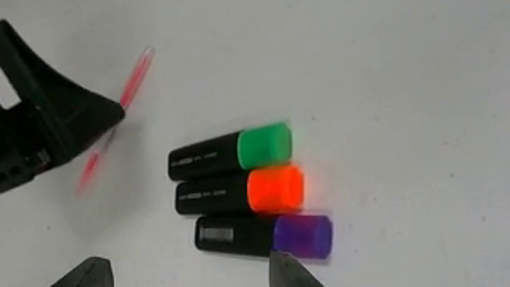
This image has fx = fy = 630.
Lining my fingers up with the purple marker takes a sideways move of 2.3 in to the right.
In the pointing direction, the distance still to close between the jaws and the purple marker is 5.1 in.
